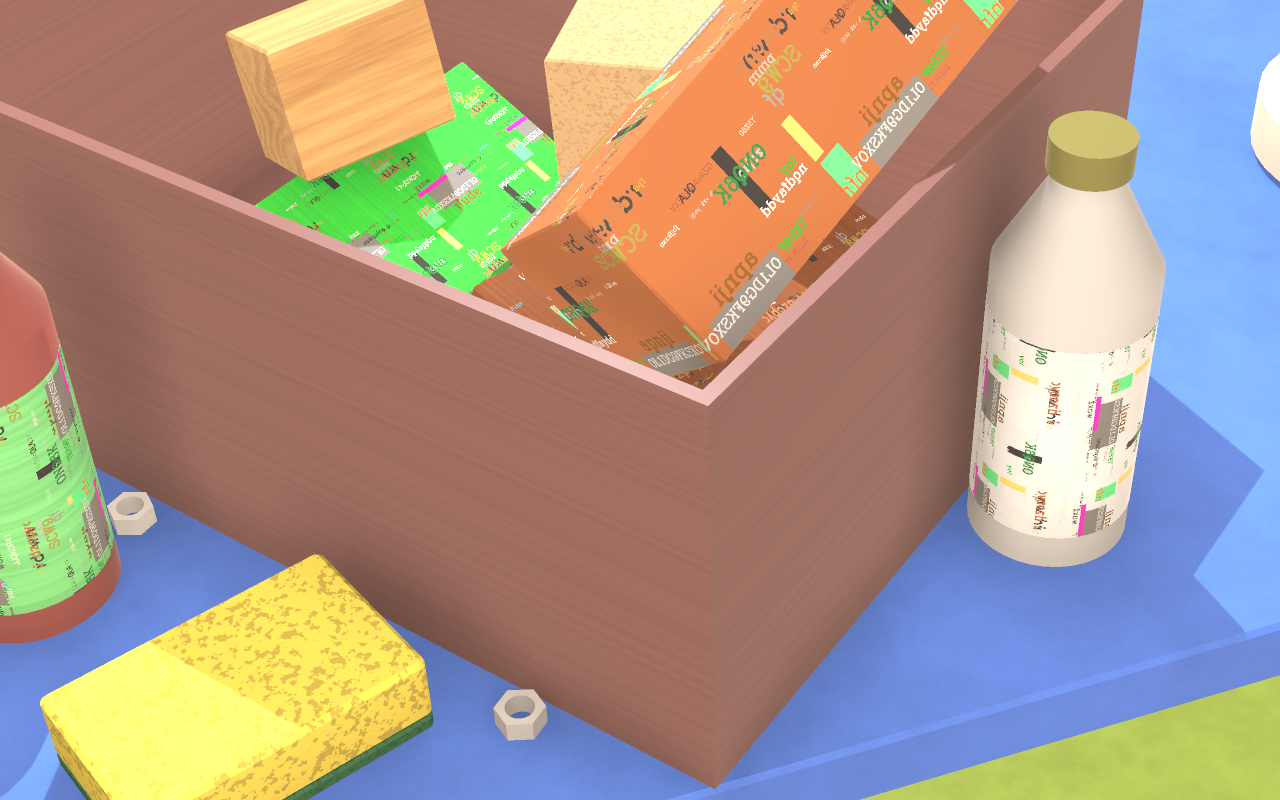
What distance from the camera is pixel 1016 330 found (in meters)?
0.699

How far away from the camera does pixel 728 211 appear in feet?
2.047

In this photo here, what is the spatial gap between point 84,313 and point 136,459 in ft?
0.229

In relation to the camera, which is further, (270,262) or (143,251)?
(143,251)

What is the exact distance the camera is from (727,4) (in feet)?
2.271

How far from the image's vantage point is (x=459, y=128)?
35.36 inches

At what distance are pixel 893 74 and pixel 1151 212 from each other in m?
0.320

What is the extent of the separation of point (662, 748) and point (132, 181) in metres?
0.266

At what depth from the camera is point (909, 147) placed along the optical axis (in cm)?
86.5

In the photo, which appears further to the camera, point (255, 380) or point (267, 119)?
point (267, 119)

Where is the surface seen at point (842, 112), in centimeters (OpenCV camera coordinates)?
(6.5, -9.3, 64.6)

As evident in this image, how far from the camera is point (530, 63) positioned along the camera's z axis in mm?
975

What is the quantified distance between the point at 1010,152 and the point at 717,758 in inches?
9.20

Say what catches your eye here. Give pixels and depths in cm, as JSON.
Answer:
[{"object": "nut", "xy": [131, 506], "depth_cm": 79.8}, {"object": "sponge", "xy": [246, 698], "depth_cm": 67.7}]

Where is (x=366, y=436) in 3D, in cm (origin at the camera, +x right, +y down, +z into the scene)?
(-9.4, 1.3, 68.9)

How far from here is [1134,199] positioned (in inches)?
26.93

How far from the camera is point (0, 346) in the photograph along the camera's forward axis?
0.673 m

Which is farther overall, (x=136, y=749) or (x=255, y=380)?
(x=255, y=380)
